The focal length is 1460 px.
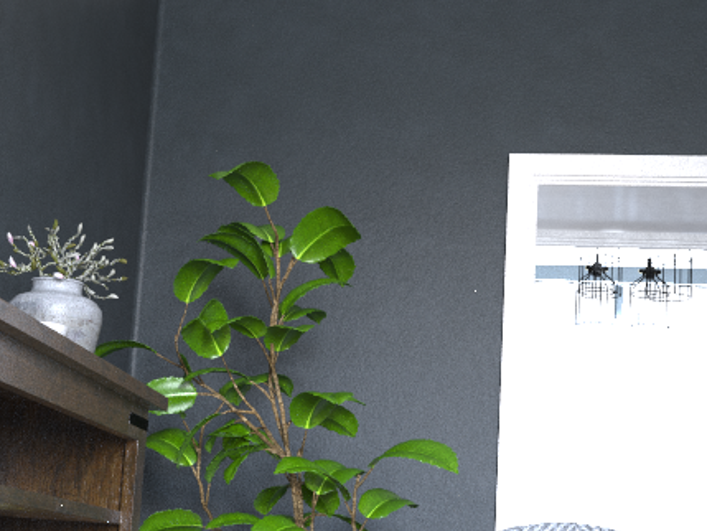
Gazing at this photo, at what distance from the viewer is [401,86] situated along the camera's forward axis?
218 inches

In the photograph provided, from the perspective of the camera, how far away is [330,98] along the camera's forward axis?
5.57m

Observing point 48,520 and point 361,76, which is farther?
point 361,76

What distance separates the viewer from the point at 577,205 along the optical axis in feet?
19.3

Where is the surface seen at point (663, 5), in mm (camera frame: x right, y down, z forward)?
(1118, -943, 5516)

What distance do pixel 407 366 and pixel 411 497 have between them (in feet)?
1.53

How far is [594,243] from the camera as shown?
6.30 meters

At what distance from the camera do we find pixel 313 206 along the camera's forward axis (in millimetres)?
5478

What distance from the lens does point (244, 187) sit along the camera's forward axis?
4.39 m

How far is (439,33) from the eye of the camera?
18.3 ft

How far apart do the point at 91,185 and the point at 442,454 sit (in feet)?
5.33

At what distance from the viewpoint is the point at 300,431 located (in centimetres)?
530

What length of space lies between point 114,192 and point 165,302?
53cm

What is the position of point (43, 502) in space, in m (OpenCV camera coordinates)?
(-0.68, 0.52, 3.17)

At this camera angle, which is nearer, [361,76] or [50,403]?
[50,403]

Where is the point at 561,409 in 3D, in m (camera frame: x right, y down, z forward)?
(1.34, 0.94, 9.71)

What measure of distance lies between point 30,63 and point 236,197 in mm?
1453

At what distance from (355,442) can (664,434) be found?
15.9 feet

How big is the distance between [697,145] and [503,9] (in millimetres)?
870

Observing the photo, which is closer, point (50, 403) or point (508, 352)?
point (50, 403)

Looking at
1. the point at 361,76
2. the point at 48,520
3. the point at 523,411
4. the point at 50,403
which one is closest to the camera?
the point at 50,403

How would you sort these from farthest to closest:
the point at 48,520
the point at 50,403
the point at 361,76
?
the point at 361,76 → the point at 48,520 → the point at 50,403

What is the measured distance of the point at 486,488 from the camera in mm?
5194
